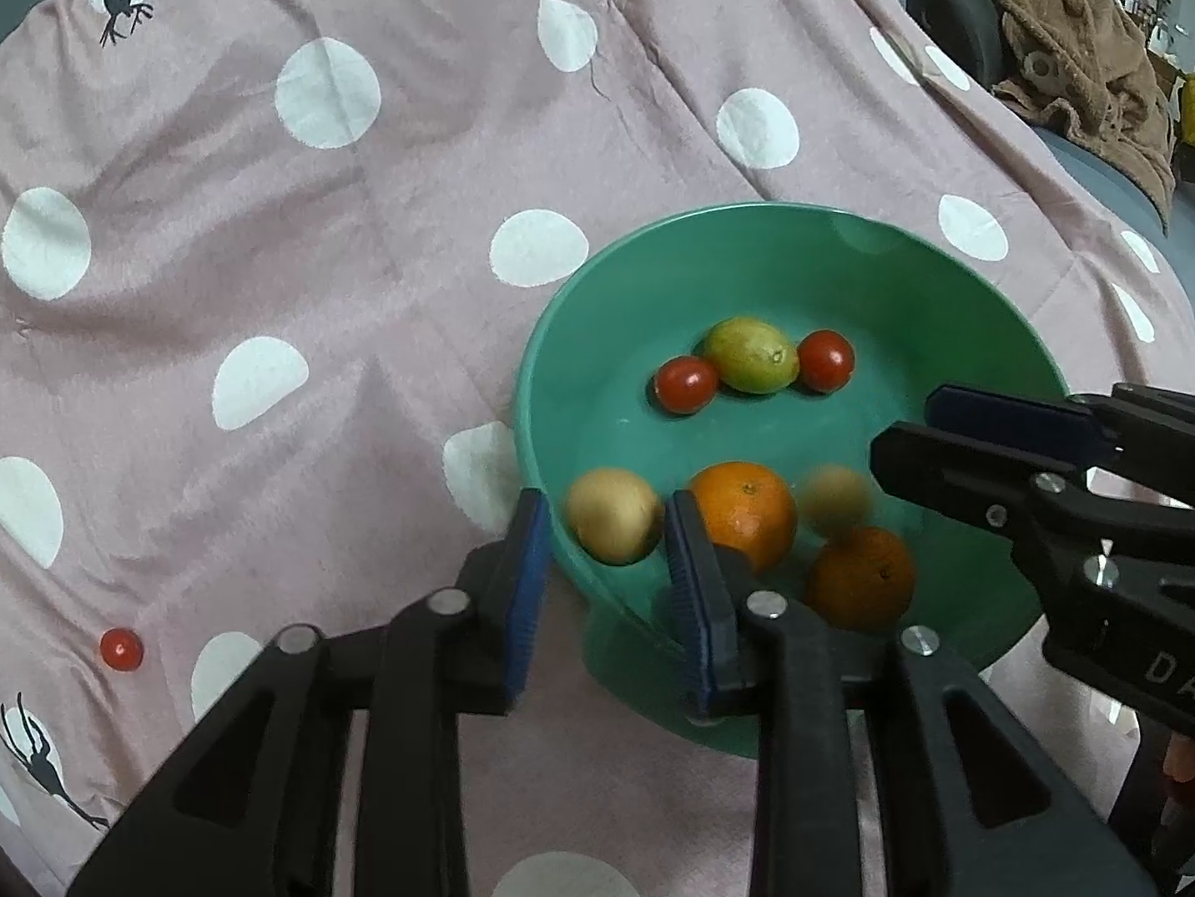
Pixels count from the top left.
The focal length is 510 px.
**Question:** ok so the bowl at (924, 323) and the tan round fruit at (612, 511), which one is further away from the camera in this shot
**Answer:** bowl

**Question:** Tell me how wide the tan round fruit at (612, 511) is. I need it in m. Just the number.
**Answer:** 0.022

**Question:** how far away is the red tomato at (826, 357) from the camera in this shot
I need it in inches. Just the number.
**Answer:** 9.1

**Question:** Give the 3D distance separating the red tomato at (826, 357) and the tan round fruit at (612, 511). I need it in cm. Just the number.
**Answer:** 16.0

